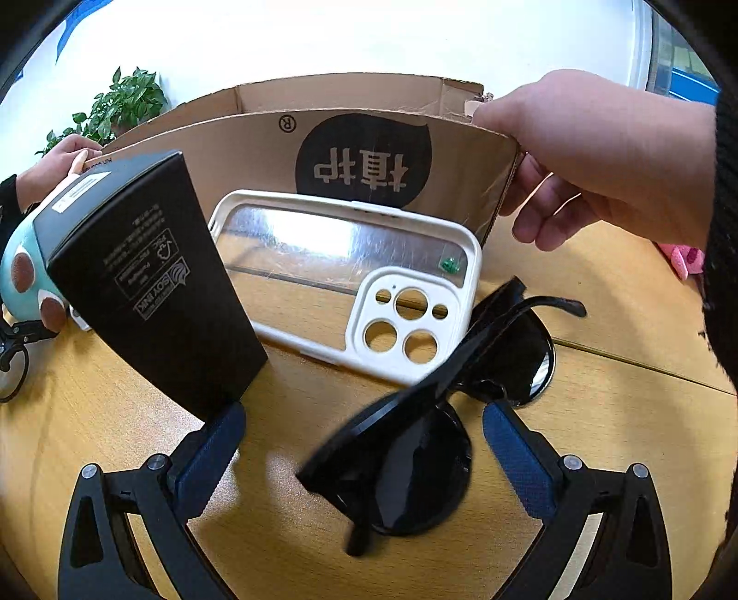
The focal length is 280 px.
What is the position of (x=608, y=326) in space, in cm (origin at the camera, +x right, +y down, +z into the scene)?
(16.6, 0.5, 14.1)

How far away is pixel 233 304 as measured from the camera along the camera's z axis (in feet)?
0.308

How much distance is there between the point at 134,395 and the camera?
116 millimetres

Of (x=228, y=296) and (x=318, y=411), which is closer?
(x=228, y=296)

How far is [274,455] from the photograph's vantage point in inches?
4.13

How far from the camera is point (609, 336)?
13.6cm

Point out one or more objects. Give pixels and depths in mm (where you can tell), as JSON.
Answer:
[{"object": "cardboard box", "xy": [258, 139]}, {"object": "black charger box", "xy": [148, 286]}, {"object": "plant", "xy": [120, 106]}, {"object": "wooden table", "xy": [623, 406]}, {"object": "pink plush", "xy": [683, 259]}, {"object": "white phone case", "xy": [351, 286], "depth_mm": 144}]

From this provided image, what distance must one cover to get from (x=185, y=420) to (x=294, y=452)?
0.191 ft

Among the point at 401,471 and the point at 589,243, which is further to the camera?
the point at 589,243

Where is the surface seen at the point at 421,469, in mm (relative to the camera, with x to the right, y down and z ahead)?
(23, 61, 102)

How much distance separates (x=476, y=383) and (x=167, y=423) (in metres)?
0.151

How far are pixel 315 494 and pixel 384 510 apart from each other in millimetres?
28

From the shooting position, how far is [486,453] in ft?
0.350

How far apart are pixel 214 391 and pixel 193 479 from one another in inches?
1.70

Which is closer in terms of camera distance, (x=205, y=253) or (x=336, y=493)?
(x=205, y=253)

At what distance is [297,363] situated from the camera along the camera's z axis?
0.423ft

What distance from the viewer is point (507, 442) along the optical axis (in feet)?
0.283

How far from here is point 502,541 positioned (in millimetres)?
82
